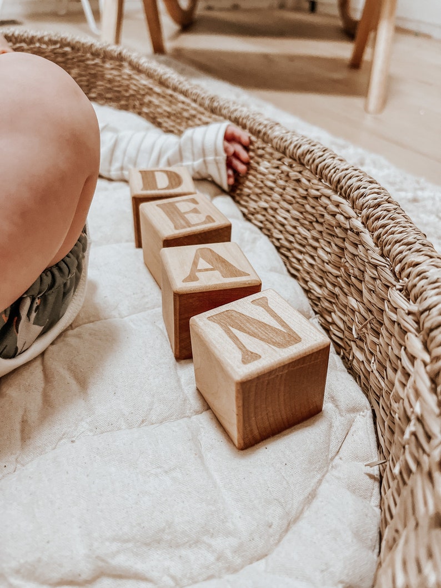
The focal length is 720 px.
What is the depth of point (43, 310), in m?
0.293
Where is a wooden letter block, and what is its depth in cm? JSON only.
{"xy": [259, 366], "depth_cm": 26.2}
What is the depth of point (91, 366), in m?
0.300
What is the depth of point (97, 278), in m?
0.342
